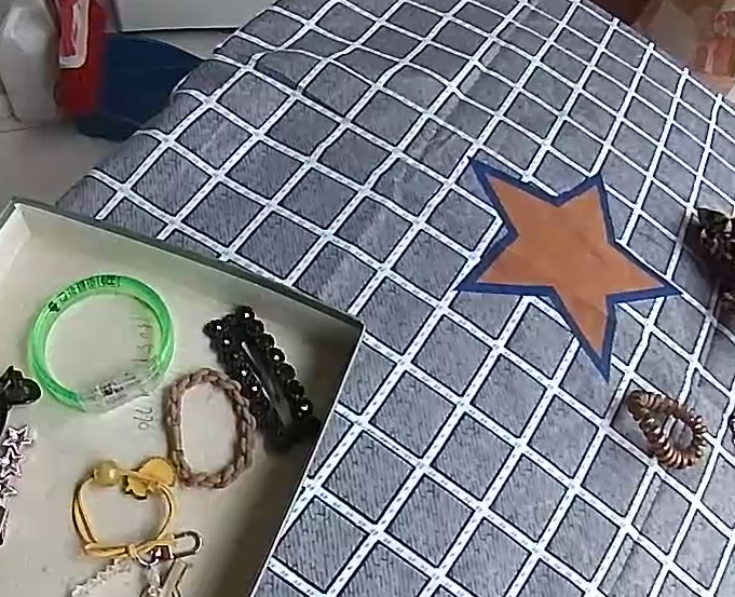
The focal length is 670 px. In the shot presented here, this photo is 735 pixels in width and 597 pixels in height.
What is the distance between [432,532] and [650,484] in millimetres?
144

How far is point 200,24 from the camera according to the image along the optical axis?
119.9cm

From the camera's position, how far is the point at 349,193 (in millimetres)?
418

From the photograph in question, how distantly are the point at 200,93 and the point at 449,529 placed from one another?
314 millimetres

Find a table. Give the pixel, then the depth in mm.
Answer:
(445, 314), 387 mm

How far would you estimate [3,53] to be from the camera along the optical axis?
37.41 inches

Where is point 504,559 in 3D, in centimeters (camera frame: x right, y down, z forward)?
(7.7, 13.2, 32.8)

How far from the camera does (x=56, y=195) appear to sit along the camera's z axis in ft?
3.401

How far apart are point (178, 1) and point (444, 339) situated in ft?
3.385

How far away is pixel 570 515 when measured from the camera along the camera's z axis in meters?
0.346

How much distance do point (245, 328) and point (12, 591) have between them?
0.184 m

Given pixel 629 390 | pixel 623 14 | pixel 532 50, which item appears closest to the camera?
pixel 629 390

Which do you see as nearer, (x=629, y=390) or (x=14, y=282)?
(x=14, y=282)

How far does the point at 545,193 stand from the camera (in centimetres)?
44.7

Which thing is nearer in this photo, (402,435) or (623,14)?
(402,435)

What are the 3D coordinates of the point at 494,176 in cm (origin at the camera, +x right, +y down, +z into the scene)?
(8.9, -8.5, 44.6)

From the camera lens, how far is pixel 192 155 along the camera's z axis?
0.408 meters

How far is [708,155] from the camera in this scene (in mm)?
517
